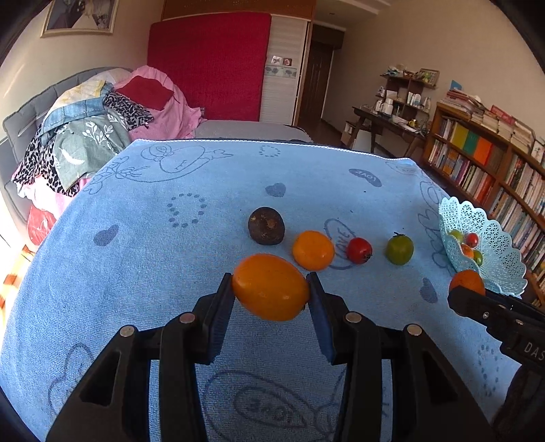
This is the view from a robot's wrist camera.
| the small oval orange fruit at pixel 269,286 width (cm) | 4 |
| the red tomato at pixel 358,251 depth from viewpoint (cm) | 20 |
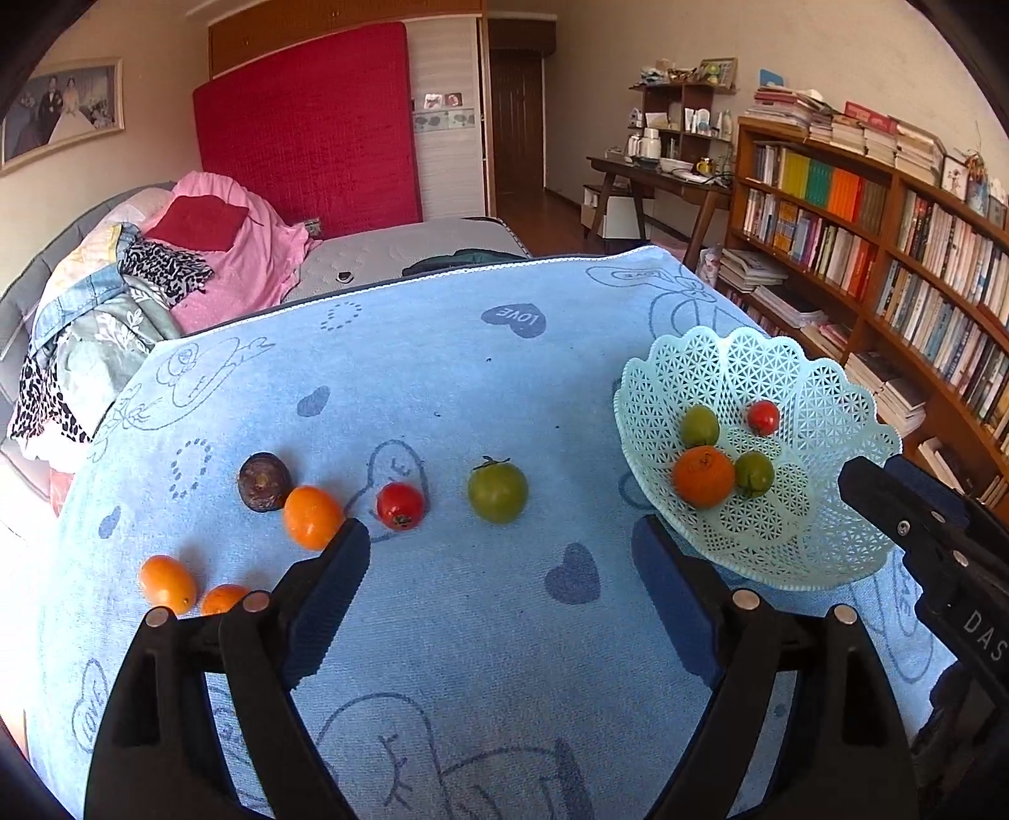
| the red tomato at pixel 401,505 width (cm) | 3 |
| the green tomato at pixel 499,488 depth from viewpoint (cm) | 21 |
